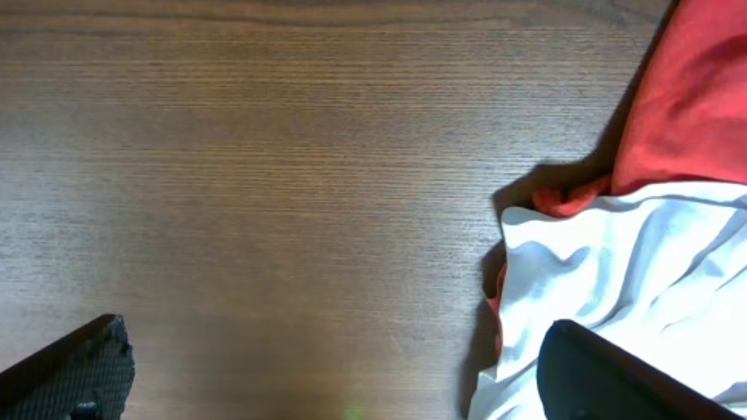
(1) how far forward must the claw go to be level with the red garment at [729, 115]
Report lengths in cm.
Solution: 14.5 cm
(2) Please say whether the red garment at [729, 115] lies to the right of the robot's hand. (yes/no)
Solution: yes
